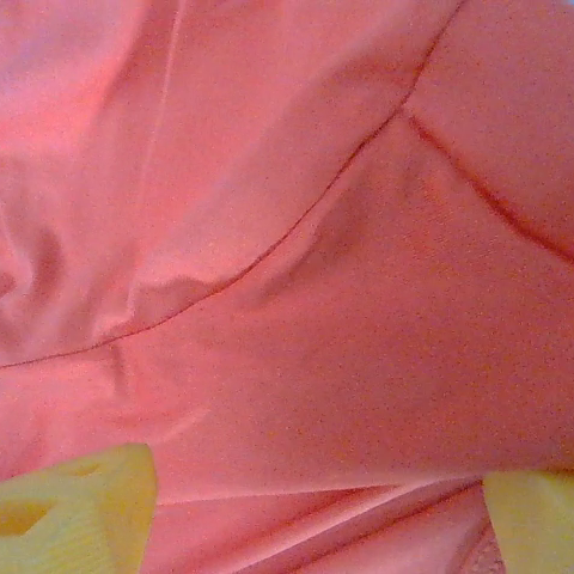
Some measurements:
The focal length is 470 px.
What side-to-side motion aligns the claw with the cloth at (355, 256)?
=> Right 0.8cm
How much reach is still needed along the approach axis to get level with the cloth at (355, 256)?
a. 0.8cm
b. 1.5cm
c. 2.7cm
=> c. 2.7cm
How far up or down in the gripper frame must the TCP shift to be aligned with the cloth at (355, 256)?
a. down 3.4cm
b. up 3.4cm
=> b. up 3.4cm
